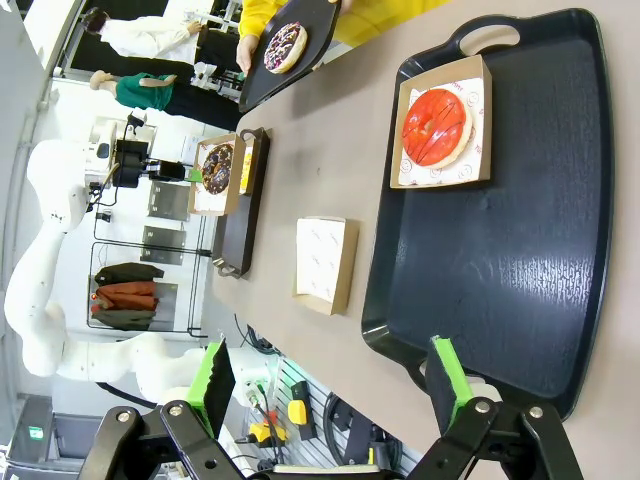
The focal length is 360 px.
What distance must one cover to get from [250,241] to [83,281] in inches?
156.27

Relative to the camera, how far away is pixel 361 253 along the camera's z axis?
528 millimetres

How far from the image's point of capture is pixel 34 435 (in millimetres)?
2856

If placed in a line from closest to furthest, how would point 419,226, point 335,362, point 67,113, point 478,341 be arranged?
point 478,341
point 419,226
point 335,362
point 67,113

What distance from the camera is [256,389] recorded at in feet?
3.290

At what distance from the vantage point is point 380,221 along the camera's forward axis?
0.456 meters

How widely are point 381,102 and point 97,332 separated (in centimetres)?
450.7

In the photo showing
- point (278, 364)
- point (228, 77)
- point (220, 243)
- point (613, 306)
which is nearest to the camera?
point (613, 306)

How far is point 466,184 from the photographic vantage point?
0.377m

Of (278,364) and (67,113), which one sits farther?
(67,113)

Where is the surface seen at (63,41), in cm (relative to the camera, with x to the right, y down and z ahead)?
(-287.3, -230.2, 282.2)

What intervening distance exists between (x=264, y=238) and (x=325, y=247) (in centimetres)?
26.9

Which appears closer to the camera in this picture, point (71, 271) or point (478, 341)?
point (478, 341)

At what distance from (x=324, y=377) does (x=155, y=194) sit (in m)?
4.316

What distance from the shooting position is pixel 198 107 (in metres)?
2.838

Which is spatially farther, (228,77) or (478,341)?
(228,77)

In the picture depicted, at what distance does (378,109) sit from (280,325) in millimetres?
448

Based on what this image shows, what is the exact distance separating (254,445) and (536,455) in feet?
3.610

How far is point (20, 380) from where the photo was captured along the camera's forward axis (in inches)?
126.38

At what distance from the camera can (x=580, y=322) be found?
25.1cm

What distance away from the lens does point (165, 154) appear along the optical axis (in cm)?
421.9

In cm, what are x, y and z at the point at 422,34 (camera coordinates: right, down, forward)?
(15.0, -31.5, 45.8)

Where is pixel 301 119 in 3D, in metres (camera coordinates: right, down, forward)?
(-0.042, -0.277, 0.749)
